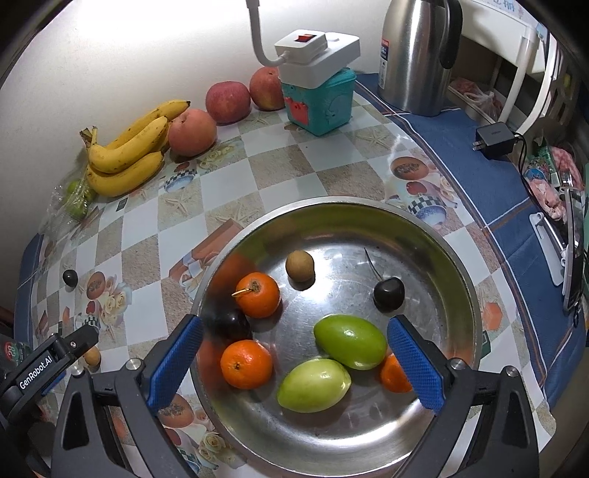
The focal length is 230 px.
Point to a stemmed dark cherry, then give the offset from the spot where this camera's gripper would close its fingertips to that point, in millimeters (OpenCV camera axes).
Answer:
[388,293], offset (74, -4, 36)

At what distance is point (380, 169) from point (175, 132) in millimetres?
272

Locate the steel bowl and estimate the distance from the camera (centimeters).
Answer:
(457, 265), 15.1 centimeters

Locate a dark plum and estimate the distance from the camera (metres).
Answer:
[232, 324], 0.163 metres

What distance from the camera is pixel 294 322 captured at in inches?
7.25

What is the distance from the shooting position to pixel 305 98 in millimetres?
221

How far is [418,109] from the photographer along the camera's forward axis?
276 mm

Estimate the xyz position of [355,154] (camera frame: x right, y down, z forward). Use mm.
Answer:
(76, -121, 251)

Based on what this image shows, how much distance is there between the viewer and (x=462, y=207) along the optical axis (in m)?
0.206

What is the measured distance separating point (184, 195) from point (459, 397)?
12.06 inches

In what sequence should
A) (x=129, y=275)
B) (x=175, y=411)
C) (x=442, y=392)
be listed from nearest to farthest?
1. (x=442, y=392)
2. (x=175, y=411)
3. (x=129, y=275)

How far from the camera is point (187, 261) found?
0.717 ft

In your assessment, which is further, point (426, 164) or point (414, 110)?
point (414, 110)

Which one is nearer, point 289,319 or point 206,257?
point 289,319

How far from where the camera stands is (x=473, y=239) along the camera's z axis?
18.9 centimetres

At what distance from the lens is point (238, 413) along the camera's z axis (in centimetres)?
14.2

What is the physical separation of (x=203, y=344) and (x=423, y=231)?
0.202 metres

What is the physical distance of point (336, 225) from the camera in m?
0.199

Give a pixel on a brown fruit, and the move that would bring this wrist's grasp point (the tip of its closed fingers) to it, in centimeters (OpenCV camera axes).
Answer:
[300,266], offset (0.5, -2.6, 5.5)

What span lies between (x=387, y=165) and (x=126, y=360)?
38.1cm

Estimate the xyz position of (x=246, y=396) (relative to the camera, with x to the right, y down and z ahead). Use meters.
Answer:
(-0.039, 0.119, 0.157)
